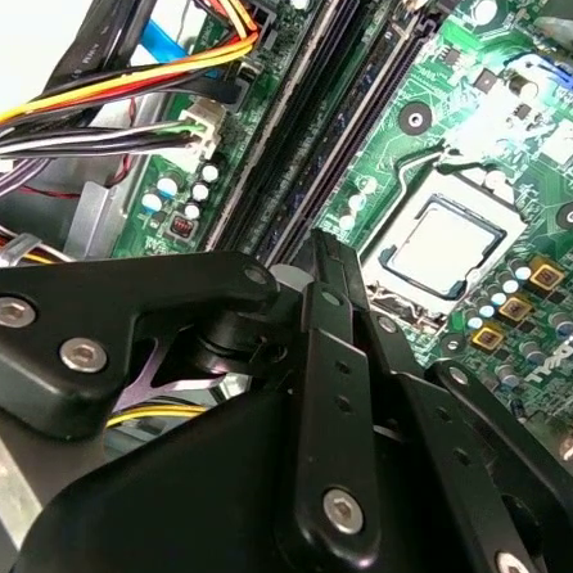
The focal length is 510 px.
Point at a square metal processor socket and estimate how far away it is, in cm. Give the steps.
Location: (451, 230)
Edge pixels: (390, 294), (488, 190)
Size in the image = √((488 − 390)² + (294 − 190)²) = 143 px
True size ≈ 5.7 cm
Depth = focal length × true size ÷ size in the image = 510 × 5.7 ÷ 143 = 20.3 cm
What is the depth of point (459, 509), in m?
0.074
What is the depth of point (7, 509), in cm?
7.0
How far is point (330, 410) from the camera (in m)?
0.082
